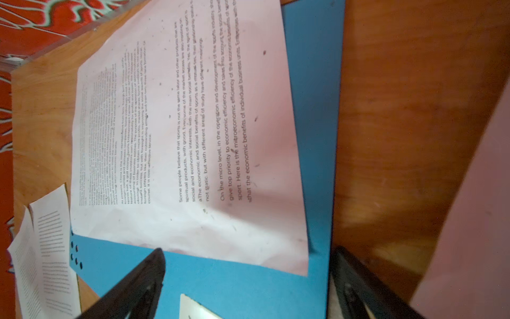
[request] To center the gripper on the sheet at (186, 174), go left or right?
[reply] left
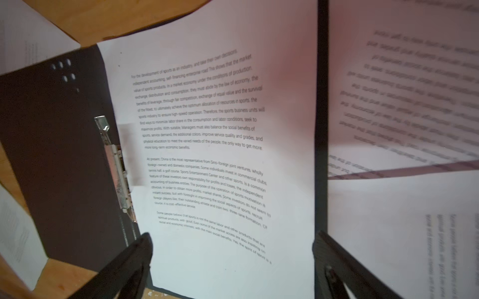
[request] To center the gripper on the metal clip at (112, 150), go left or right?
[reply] left
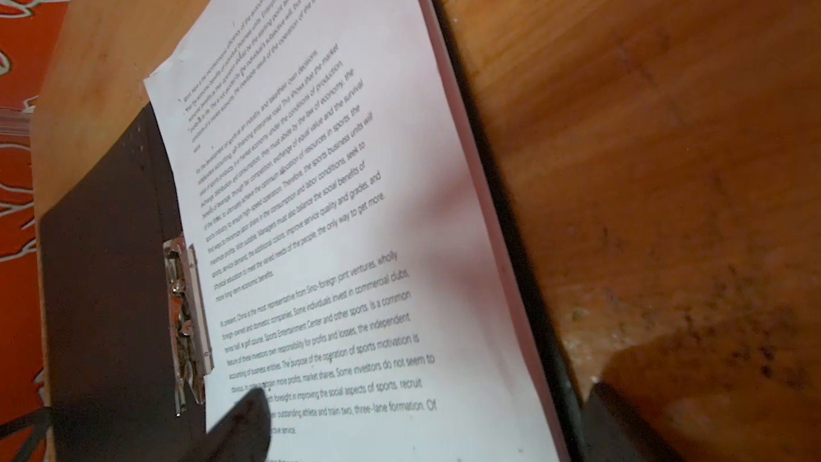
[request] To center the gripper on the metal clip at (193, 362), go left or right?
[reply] left
